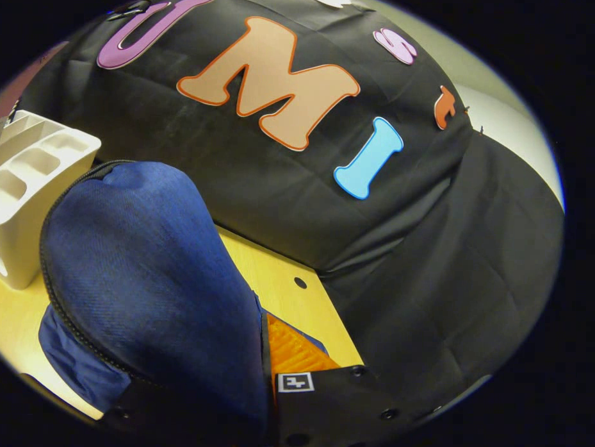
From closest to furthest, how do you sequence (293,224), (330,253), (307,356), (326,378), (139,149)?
(326,378), (307,356), (139,149), (293,224), (330,253)

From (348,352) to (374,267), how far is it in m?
0.538

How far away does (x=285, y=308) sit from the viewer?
491mm

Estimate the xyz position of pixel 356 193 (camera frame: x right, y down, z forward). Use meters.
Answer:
(0.196, -0.111, 0.659)

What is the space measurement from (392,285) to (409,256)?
0.175 meters

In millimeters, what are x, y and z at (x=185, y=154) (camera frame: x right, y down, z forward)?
(-261, -192, 420)

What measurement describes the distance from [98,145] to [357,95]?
601mm

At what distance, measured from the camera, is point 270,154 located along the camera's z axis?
1.627ft

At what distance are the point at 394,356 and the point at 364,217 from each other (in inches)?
30.50

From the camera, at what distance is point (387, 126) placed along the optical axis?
0.547 metres

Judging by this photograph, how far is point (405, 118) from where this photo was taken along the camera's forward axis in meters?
0.547

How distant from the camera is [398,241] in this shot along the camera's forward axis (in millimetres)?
889

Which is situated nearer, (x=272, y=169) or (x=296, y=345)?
(x=296, y=345)

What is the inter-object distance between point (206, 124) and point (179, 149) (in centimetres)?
9.7

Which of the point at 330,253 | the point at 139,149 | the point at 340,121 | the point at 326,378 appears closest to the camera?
the point at 326,378

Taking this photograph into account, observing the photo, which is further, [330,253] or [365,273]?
[365,273]

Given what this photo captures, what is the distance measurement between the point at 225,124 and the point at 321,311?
643mm

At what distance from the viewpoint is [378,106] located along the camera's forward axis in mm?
495

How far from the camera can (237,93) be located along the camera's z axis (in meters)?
0.359

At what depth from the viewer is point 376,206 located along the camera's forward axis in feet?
2.361

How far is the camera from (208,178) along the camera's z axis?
0.477 m

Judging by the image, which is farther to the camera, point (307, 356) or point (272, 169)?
point (272, 169)

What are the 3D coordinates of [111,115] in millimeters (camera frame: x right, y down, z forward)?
(-416, -305, 271)
